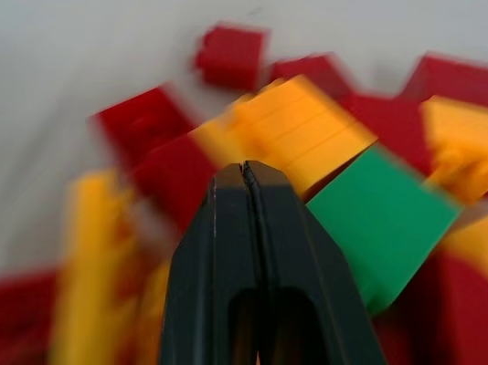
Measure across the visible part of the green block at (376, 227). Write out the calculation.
True span ≈ 3.0 cm
Edge pixels: (328, 184), (420, 266)
Apparent span = √((420 - 328)² + (266 - 184)²) = 123 px
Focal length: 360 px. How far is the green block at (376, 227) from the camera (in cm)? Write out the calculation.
Depth = focal length × true span / apparent span = 360 × 3.0 / 123 = 8.8 cm
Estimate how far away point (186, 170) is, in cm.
11.0
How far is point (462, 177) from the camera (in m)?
0.126
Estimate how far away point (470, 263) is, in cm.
9.1
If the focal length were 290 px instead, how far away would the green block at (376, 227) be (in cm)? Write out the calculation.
Depth = focal length × true span / apparent span = 290 × 3.0 / 123 = 7.1 cm
